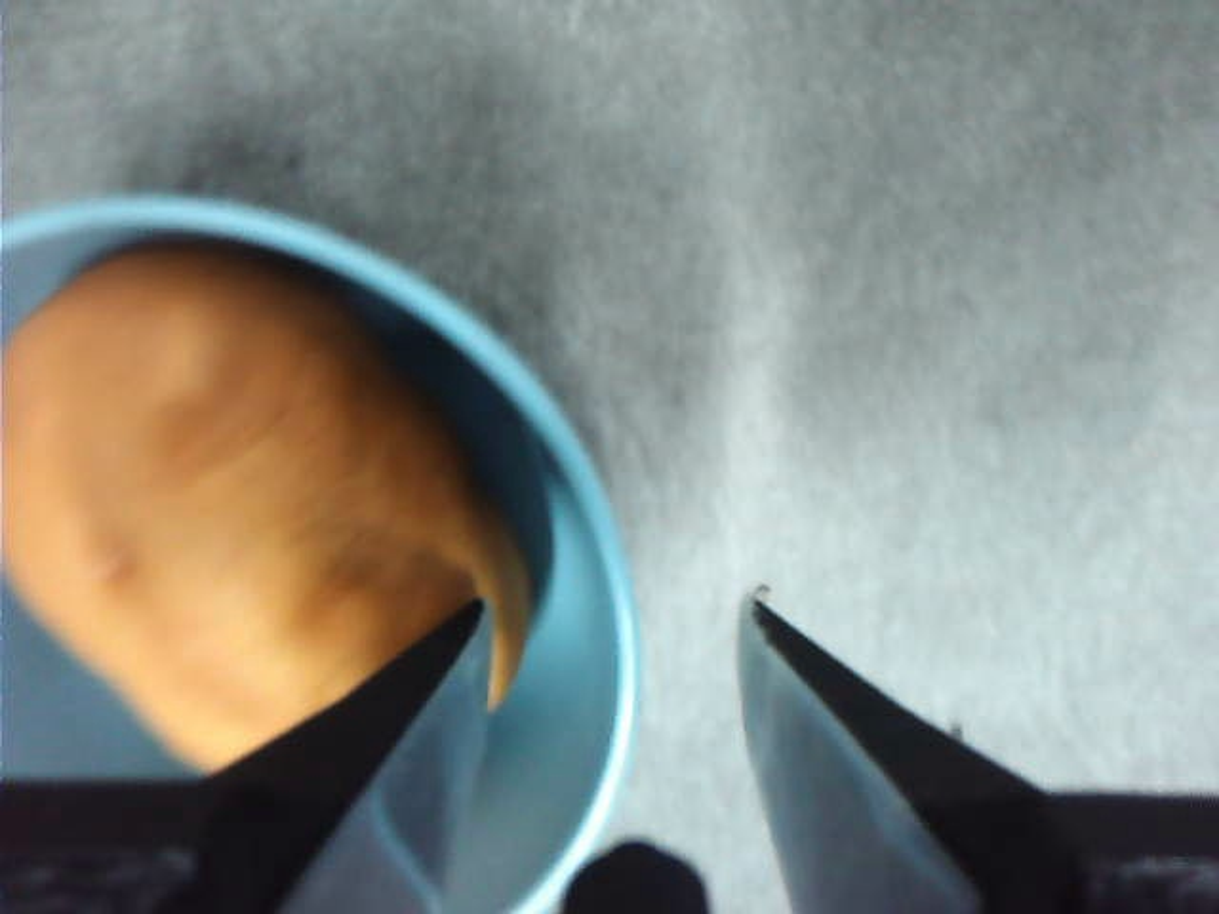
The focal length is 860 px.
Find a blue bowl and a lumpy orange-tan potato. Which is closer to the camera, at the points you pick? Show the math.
Blue bowl: at (564, 724), depth ≈ 14.6 cm
Lumpy orange-tan potato: at (242, 515), depth ≈ 11.2 cm
Depths: 11.2 < 14.6
Closer to the camera: lumpy orange-tan potato
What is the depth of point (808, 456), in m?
0.170
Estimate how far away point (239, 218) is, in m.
0.120
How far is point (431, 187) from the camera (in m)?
0.162
